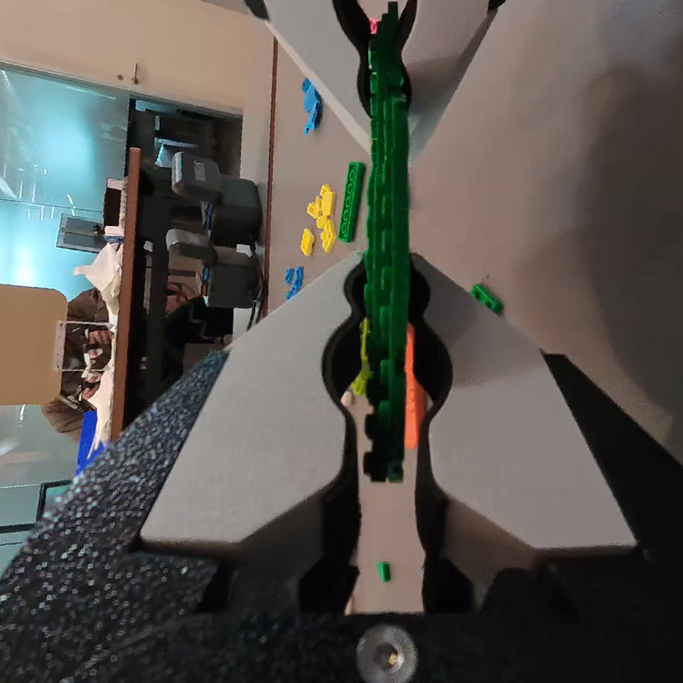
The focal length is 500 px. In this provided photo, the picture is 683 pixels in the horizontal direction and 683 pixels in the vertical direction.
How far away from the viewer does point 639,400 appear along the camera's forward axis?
12.7cm

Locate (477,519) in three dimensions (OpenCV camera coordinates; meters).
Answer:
(0.019, 0.023, 0.067)

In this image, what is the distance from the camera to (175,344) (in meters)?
2.10

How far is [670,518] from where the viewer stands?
6.5cm

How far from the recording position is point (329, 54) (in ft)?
0.44

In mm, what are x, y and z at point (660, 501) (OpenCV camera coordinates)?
(44, 21, 67)

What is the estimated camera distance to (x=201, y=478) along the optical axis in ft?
0.25

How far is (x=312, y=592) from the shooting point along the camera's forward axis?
0.932 feet

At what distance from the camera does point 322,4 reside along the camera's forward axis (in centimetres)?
12.3

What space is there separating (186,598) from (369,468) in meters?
0.05

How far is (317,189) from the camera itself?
37.7cm

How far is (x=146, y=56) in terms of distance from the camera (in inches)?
152.58

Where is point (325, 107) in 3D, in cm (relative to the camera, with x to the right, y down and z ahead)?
(-1.0, -17.6, 36.6)
